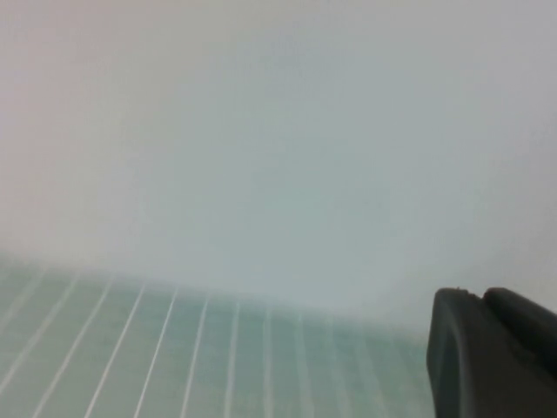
The estimated depth of pixel 409,38 from the camera is 475 millimetres.
The distance from the camera to pixel 27,138 comes out to 520 millimetres.
A string stretched from pixel 419,43 to pixel 513,31 would measure 83 millimetres.
Depth-wise, of pixel 159,86 and pixel 365,371, the nearer is pixel 159,86.
The real-world distance between pixel 536,133 and pixel 365,371 is approximately 308 millimetres.
Pixel 409,38 lies at a distance from pixel 27,138 of about 376 millimetres.
The distance from the camera to pixel 419,43 is 477 millimetres.
